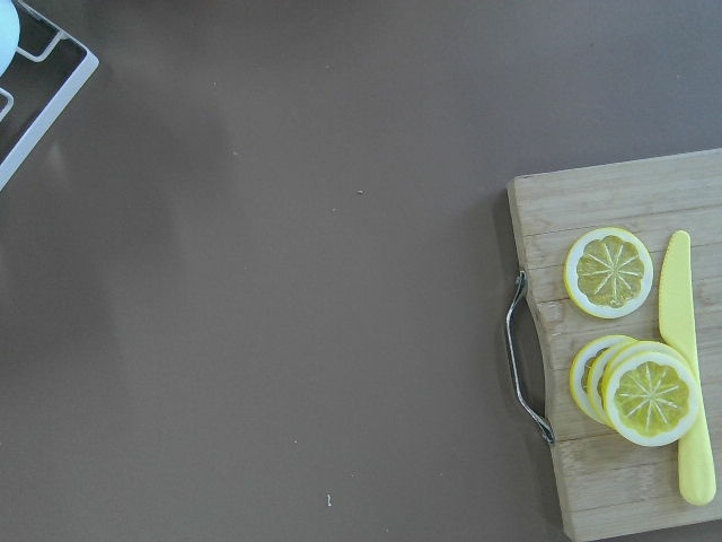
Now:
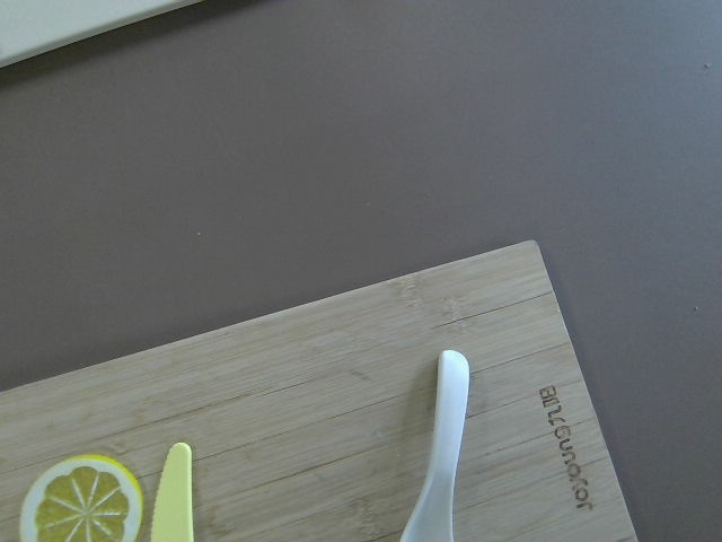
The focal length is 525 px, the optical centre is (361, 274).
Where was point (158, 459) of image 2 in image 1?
[662, 240]
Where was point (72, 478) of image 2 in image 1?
[604, 242]
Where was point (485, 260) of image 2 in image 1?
out of view
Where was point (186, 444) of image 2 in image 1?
[686, 232]
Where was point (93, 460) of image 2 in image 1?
[620, 232]
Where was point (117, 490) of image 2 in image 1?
[636, 257]
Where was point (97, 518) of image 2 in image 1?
[622, 275]
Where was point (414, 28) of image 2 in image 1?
out of view
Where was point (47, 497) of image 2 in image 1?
[585, 254]
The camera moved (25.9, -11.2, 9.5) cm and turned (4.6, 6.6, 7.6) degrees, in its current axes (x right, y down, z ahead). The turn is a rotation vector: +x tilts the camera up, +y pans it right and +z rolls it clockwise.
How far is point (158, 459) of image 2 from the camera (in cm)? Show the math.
Same point in image 1: (662, 240)
Lens distortion: small
Without the rotation = (662, 240) rotated by (-4.6, -6.6, -7.6) degrees = (581, 250)
Disparity in x = 581 − 158 = 423 px
Pixels from centre = 581 − 361 = 220 px
Depth = (focal length × move right − pixels from centre × move ahead) / disparity = (525 × 25.9 − 220 × 9.5) / 423 = (13597.5 − 2090) / 423 = 11507.5 / 423 = 27.2 cm
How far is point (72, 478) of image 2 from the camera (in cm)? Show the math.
Same point in image 1: (604, 242)
Lens distortion: small
Without the rotation = (604, 242) rotated by (-4.6, -6.6, -7.6) degrees = (530, 258)
Disparity in x = 530 − 72 = 458 px
Pixels from centre = 530 − 361 = 169 px
Depth = (focal length × move right − pixels from centre × move ahead) / disparity = (525 × 25.9 − 169 × 9.5) / 458 = (13597.5 − 1605.5) / 458 = 11992 / 458 = 26.2 cm
